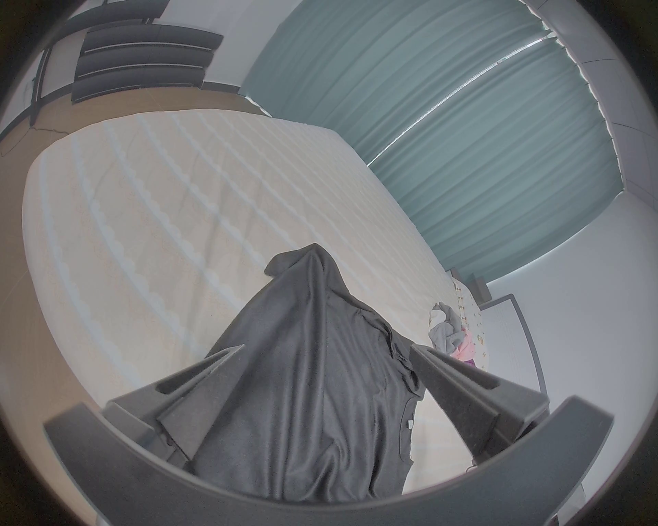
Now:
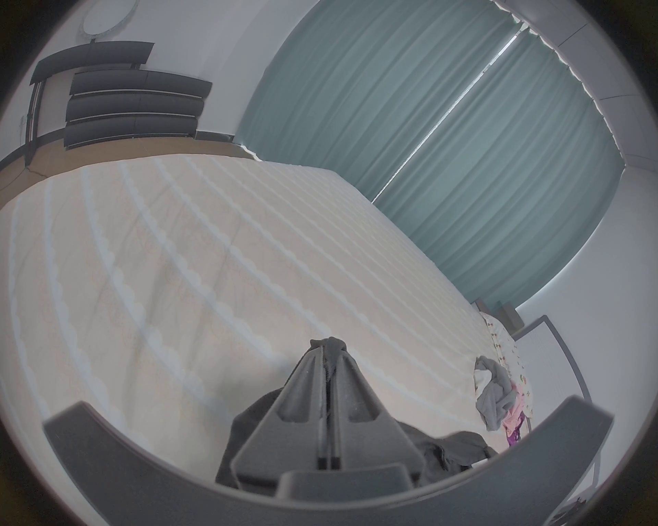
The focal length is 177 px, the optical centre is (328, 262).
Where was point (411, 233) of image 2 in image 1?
[400, 198]
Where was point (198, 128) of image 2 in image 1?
[205, 79]
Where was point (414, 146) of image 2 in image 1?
[414, 118]
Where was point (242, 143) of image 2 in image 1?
[247, 94]
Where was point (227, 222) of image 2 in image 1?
[259, 164]
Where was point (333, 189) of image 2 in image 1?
[333, 149]
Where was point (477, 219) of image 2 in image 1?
[463, 195]
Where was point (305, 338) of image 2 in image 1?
[308, 238]
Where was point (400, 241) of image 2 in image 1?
[386, 201]
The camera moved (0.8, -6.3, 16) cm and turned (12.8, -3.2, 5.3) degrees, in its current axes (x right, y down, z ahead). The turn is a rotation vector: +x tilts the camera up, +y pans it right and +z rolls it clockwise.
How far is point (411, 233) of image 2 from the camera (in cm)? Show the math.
In image 1: (400, 198)
Lens distortion: small
With the camera's turn undone = (400, 198) rotated by (-12.8, 3.2, -5.3) degrees = (403, 233)
Disparity in x = 403 − 411 = -8 px, too small to triangulate
Estimated depth ≈ 132.8 cm
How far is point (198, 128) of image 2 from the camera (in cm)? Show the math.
In image 1: (205, 79)
Lens distortion: too large to triangulate
Estimated depth ≈ 118.8 cm
